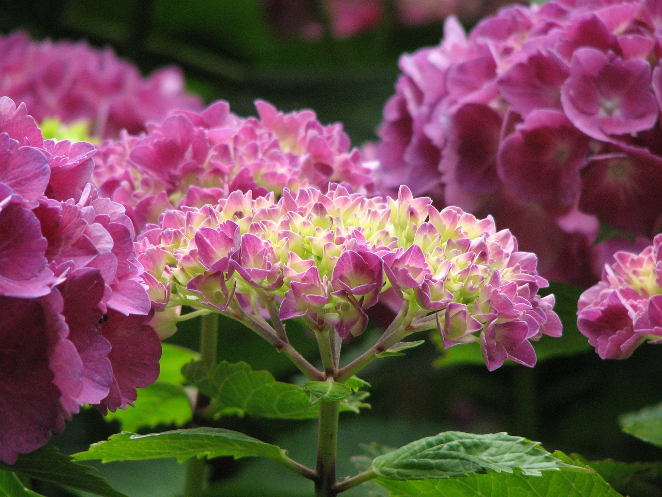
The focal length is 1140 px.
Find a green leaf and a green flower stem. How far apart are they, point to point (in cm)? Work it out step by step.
Green leaf: pixel (181, 445), depth ≈ 32.2 cm
Green flower stem: pixel (277, 342), depth ≈ 32.5 cm
Offset across the image ≈ 4.0 cm
Depth offset = 32.5 − 32.2 = 0.3 cm
Distance = √(offset across the image² + depth offset²) = √(4.0² + 0.3²) = 4.0 cm
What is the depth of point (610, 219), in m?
0.41
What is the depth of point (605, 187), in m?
0.41
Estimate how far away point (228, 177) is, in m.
0.38
